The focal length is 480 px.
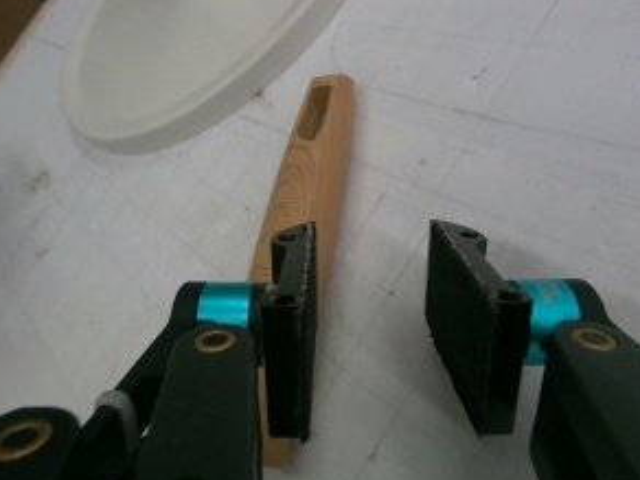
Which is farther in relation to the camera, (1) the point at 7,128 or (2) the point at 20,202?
(1) the point at 7,128

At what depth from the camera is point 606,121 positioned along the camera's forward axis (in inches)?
4.48

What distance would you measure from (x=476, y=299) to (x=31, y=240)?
0.245 metres

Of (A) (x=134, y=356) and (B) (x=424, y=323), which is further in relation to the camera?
(A) (x=134, y=356)

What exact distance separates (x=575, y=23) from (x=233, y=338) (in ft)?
0.414

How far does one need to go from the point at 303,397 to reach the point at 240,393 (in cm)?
2.1

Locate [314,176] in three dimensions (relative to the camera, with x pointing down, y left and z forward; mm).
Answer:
(-19, 2, 141)

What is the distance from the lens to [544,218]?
11.2 centimetres

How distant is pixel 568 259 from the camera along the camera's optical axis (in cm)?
10.6

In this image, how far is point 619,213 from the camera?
10.4 cm

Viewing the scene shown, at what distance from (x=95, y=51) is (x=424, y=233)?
0.790 ft

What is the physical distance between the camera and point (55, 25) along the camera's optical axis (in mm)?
366

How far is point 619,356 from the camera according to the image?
62 millimetres

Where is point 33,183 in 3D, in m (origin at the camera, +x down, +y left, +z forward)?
(-0.033, 0.164, 0.274)

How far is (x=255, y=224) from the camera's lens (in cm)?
16.3

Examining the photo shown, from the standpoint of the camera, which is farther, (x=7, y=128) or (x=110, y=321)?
(x=7, y=128)

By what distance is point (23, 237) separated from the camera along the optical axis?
0.253 m

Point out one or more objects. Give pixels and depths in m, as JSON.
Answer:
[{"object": "wooden handle", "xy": [310, 169], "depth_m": 0.143}]
